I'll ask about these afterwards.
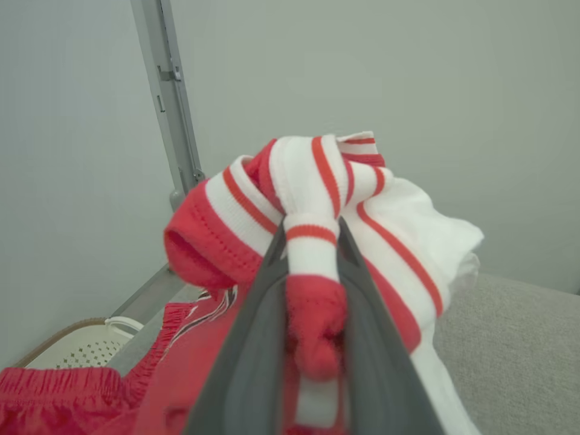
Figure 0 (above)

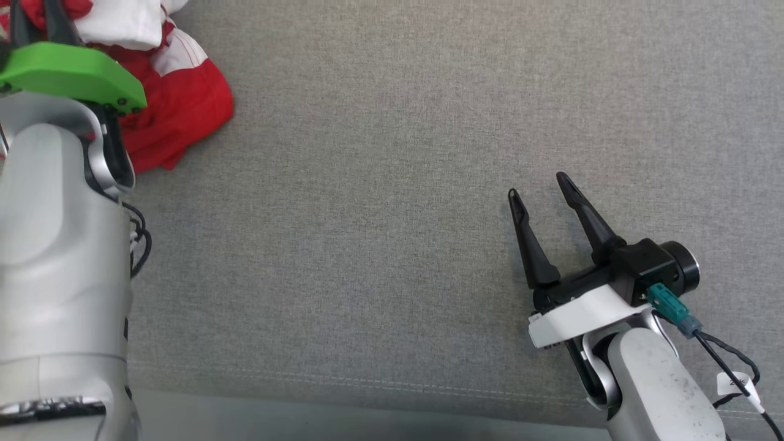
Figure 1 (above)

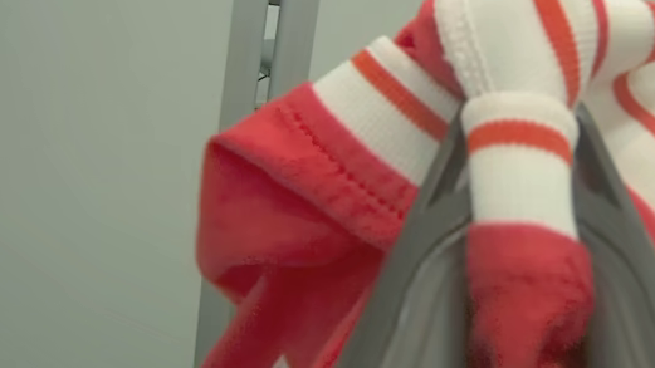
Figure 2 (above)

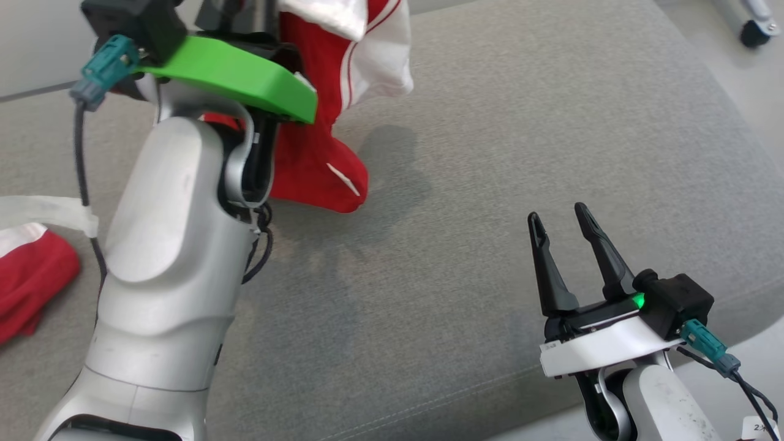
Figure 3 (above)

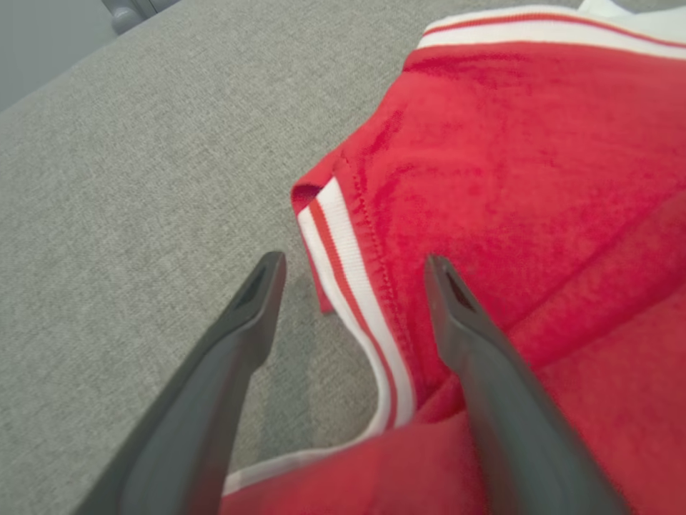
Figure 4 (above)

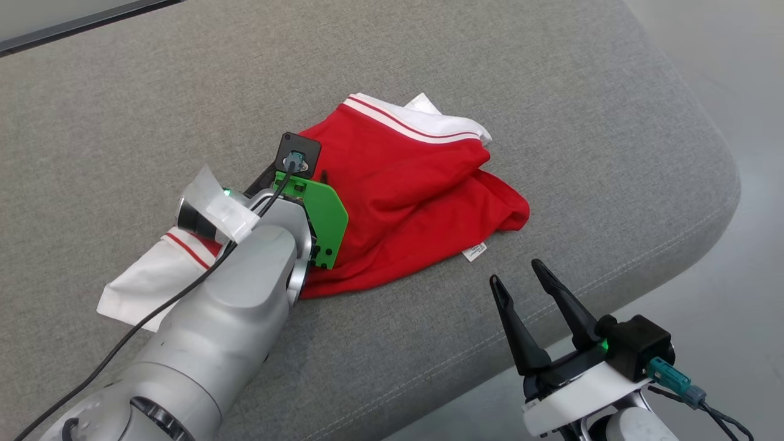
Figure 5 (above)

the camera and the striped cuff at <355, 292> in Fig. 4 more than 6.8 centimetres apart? Yes
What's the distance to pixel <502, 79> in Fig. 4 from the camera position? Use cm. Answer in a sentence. I'd say 11.3 centimetres.
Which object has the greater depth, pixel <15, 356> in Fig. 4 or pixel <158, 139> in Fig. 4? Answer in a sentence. My answer is pixel <158, 139> in Fig. 4.
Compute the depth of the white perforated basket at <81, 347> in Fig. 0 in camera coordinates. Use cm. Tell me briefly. Approximately 53.1 centimetres.
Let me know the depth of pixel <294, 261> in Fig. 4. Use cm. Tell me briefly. Looks like 12.1 centimetres.
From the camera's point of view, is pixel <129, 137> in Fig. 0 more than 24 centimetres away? Yes
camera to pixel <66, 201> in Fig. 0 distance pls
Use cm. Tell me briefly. 48.9 centimetres from the camera.
